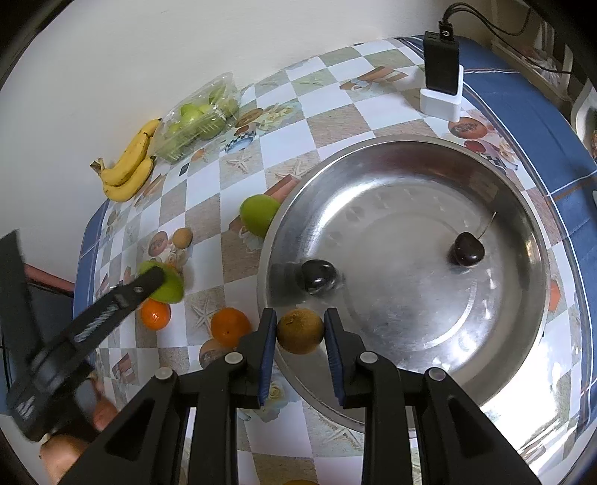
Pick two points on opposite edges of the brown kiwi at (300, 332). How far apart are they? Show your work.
True size ~ 2.4 cm
Edges: (300, 308), (300, 354)
Size in pixels = 354 - 308 = 46 px
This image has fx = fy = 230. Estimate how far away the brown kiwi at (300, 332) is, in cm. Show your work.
Depth = focal length * true size / size in pixels = 230 * 2.4 / 46 = 12.0 cm
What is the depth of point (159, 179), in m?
0.370
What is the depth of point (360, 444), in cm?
13.8
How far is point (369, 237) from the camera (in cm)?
18.9
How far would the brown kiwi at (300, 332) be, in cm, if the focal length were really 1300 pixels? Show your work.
Depth = focal length * true size / size in pixels = 1300 * 2.4 / 46 = 67.8 cm
